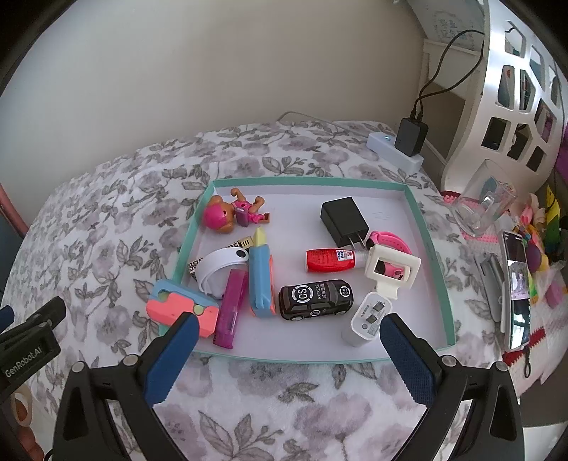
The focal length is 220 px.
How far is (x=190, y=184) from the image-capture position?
0.36 metres

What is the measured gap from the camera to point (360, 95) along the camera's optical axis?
468 millimetres

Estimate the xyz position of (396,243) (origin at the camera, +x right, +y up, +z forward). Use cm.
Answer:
(13.7, -1.4, 24.3)

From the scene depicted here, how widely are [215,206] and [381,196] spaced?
235mm

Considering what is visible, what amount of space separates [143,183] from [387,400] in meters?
0.53

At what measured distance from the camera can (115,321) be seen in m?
0.21

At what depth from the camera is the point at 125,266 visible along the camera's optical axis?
260 millimetres

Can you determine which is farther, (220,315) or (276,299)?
(276,299)

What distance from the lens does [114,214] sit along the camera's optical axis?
1.107 feet

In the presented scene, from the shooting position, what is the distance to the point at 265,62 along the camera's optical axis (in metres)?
0.41

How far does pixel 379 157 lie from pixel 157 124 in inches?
22.73

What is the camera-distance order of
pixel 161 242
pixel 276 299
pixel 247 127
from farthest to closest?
1. pixel 247 127
2. pixel 161 242
3. pixel 276 299

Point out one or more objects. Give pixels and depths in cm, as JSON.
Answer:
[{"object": "black charger", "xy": [343, 221], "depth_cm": 24.4}, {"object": "pink doll", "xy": [231, 213], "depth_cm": 26.9}, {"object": "red bottle", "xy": [330, 261], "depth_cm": 22.0}, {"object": "teal-rimmed tray", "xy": [438, 284], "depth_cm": 19.4}, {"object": "black toy car", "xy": [316, 300], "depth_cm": 18.7}]

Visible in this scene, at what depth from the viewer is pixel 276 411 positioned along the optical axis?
147 millimetres

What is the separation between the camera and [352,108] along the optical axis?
496mm

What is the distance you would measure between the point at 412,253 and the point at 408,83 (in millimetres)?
495

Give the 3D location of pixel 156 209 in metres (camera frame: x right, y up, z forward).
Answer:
(-0.217, 0.041, 0.329)

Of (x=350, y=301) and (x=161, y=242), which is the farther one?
(x=161, y=242)
